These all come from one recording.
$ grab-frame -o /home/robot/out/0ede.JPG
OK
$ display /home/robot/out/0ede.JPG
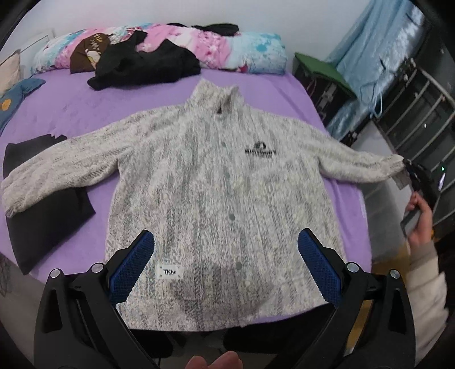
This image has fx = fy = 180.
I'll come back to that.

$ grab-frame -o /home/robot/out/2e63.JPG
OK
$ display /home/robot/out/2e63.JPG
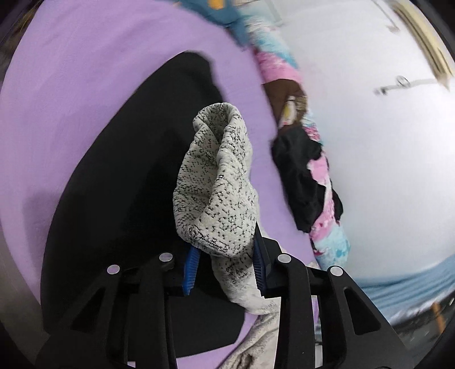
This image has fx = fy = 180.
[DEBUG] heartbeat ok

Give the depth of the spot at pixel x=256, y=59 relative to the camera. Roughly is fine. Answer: It's about 90 centimetres away.
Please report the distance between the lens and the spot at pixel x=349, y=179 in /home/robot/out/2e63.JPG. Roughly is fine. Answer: 117 centimetres, roughly.
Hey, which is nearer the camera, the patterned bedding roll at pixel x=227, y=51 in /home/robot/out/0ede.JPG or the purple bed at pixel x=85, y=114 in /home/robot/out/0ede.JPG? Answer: That's the purple bed.
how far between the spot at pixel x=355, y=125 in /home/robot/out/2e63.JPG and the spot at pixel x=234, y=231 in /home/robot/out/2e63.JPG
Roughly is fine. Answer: It's about 144 centimetres.
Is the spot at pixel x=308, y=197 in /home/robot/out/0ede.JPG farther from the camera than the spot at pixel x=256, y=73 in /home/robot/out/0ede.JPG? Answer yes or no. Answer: no
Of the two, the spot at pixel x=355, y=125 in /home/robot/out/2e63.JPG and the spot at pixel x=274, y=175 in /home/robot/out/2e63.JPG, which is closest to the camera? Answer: That would be the spot at pixel x=274, y=175 in /home/robot/out/2e63.JPG.
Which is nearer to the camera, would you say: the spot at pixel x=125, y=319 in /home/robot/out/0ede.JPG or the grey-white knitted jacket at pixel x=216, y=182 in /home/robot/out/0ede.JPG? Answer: The spot at pixel x=125, y=319 in /home/robot/out/0ede.JPG is the nearer one.
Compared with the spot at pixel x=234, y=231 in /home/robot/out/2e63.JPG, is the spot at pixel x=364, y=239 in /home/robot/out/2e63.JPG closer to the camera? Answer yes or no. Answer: no
